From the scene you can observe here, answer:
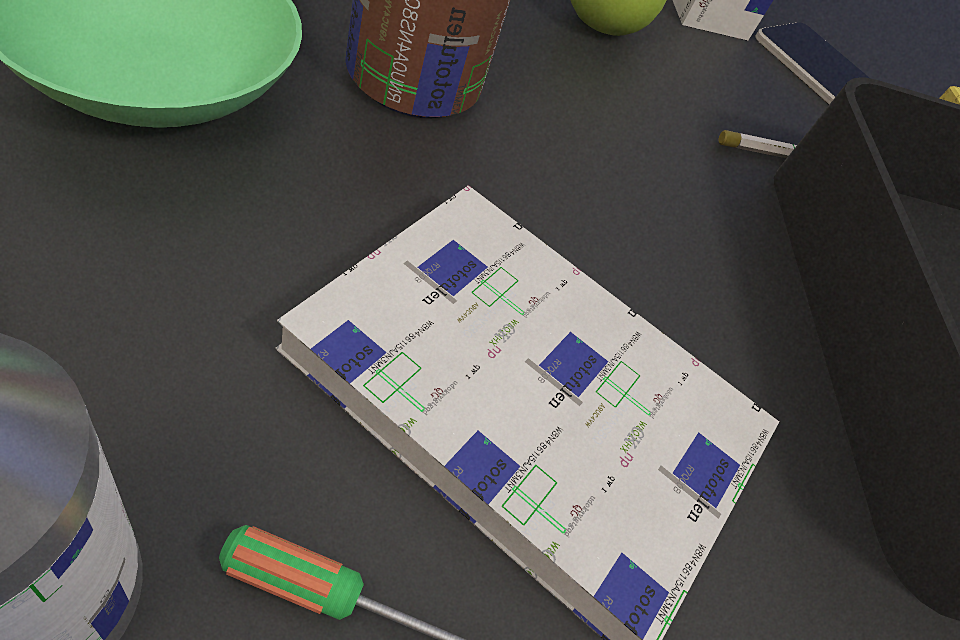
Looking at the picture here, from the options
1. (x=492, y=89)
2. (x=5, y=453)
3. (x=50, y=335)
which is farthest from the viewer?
(x=492, y=89)

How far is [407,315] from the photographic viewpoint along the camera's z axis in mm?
311

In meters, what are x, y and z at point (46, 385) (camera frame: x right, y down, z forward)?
(-0.098, 0.015, 0.158)

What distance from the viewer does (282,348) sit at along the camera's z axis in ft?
1.012

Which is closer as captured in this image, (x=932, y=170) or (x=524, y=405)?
(x=524, y=405)

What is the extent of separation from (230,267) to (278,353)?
0.172ft

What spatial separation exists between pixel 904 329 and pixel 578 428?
179 mm

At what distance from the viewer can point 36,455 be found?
147 millimetres

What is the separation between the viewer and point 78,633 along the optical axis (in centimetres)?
19.6

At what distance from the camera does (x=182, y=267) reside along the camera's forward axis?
1.055 feet

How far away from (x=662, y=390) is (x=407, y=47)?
23.0 centimetres

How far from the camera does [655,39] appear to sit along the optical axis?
1.851 ft

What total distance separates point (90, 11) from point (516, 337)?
11.94 inches

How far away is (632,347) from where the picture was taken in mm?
335

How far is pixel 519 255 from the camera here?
0.351 metres

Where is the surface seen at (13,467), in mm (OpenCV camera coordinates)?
(-95, 30, 142)

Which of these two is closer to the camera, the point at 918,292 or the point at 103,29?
the point at 918,292
